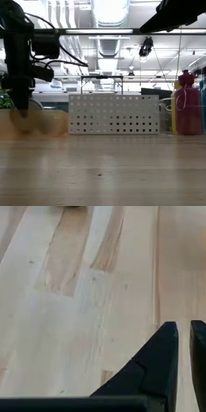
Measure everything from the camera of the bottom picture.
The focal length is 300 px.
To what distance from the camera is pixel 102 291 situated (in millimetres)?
364

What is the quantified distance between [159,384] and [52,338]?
0.267 m

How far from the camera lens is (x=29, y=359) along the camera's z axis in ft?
1.007

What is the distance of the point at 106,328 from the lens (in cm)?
33.7

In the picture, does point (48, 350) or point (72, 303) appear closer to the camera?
point (48, 350)

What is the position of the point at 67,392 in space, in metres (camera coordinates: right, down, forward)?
(-0.031, 0.077, 0.295)

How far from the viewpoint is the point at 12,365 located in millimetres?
302

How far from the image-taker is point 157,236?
43.5cm

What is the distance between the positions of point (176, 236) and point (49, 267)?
0.197 metres

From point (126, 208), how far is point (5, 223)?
176 mm

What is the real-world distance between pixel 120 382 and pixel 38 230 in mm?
365

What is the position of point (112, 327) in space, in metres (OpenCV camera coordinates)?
(0.012, 0.021, 0.339)

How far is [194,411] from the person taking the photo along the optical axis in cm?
30.0

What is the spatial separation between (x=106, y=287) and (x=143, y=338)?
0.261 feet

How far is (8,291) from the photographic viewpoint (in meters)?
0.344

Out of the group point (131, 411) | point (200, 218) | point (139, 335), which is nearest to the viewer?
point (131, 411)

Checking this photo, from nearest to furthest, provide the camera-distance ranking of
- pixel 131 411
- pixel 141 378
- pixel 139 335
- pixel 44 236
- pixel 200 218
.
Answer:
pixel 131 411
pixel 141 378
pixel 139 335
pixel 44 236
pixel 200 218

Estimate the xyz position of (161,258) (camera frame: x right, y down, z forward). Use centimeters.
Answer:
(8.2, -7.2, 41.2)

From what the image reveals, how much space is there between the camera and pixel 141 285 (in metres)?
0.378

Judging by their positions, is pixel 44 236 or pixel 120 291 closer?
pixel 120 291

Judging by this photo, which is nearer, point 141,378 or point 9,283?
point 141,378

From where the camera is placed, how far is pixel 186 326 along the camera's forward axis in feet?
1.165

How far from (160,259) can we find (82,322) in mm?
149
